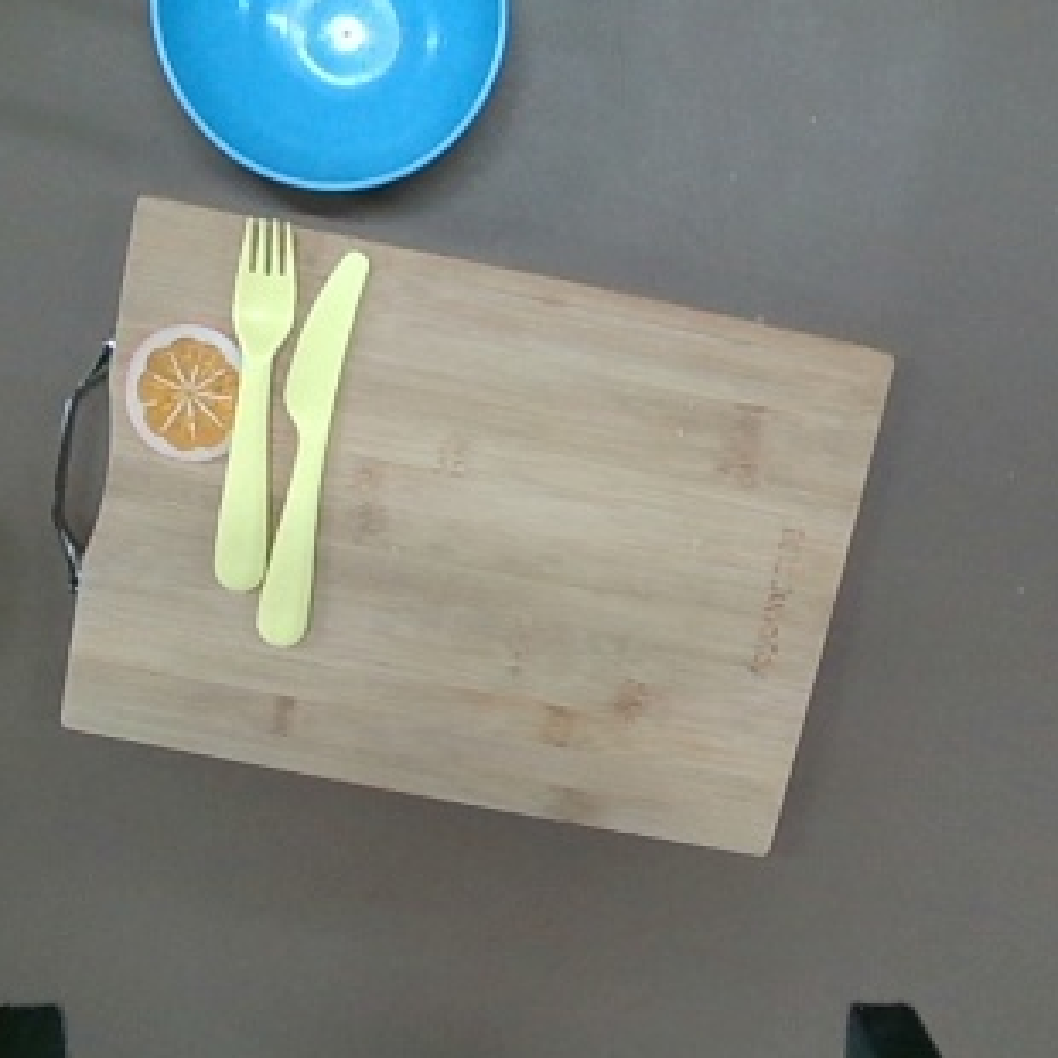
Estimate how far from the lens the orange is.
Roughly 55.8 cm.
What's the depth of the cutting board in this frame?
Its depth is about 57.9 cm.
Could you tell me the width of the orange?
4.6 cm wide.
